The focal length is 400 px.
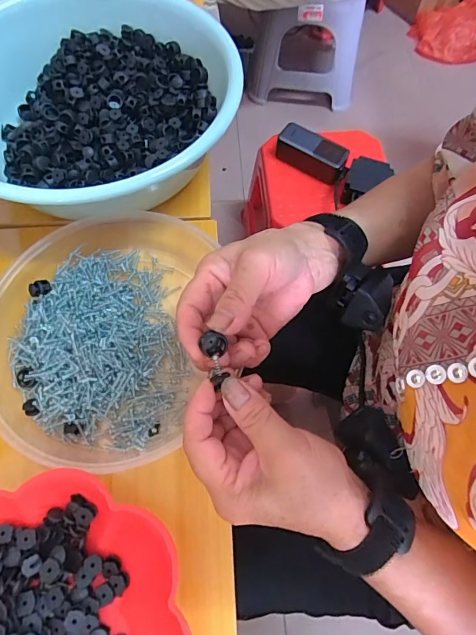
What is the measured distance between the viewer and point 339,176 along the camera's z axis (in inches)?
28.17

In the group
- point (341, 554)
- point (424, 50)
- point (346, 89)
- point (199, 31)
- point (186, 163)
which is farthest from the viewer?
point (424, 50)

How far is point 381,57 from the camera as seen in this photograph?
1270mm

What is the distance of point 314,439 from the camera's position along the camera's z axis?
0.24 m

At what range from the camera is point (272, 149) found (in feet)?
2.55

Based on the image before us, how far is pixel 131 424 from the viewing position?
341mm

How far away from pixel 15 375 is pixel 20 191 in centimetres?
15.7

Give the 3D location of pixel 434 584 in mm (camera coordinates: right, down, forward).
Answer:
(117, 158, 243)

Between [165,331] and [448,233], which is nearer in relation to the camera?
[448,233]

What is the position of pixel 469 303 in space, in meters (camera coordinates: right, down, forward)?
(0.140, -0.008, 0.241)

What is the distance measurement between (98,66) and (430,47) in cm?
129.5

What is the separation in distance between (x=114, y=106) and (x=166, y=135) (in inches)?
2.54

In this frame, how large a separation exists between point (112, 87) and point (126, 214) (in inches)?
6.68

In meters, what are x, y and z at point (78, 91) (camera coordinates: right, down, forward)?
(-0.179, -0.254, 0.446)

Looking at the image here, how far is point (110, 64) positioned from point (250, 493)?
1.578 feet

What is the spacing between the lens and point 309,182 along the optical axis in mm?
744

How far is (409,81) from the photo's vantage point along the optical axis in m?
1.26

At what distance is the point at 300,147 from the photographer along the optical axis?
721mm

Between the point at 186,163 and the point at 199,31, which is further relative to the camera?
the point at 199,31

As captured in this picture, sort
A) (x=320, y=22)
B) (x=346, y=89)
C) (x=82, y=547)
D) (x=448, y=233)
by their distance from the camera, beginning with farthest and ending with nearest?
(x=346, y=89) → (x=320, y=22) → (x=82, y=547) → (x=448, y=233)

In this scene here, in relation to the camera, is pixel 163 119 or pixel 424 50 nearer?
pixel 163 119

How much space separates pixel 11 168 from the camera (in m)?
0.43

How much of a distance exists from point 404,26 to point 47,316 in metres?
1.58
